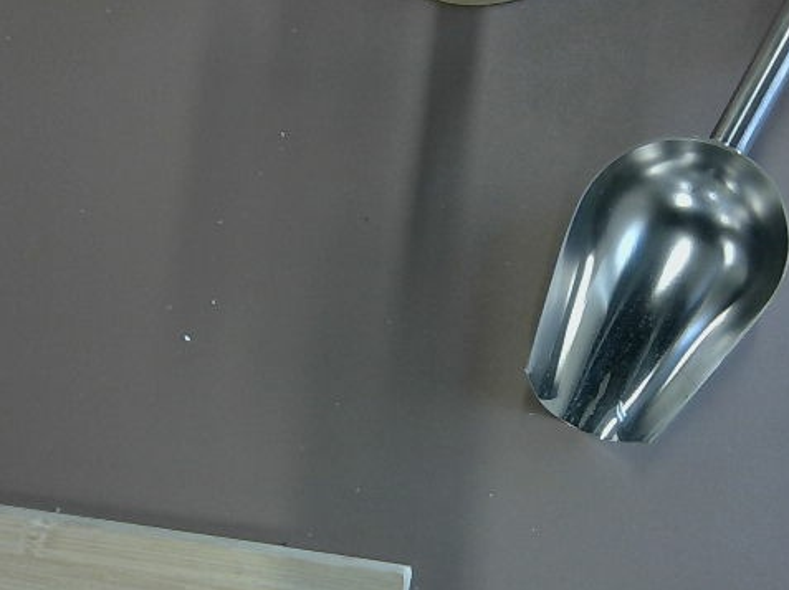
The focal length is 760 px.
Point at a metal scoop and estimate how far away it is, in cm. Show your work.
Position in the image: (670, 265)
Edge pixels: (642, 145), (787, 261)
Size in pixels = √((787 − 642)² + (261 − 145)²) = 186 px
Real size ≈ 8.3 cm
Distance = focal length × real size ÷ size in pixels = 760 × 8.3 ÷ 186 = 33.9 cm
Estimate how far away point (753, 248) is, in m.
0.35
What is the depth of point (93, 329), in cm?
40.6
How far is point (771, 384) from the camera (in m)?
0.38
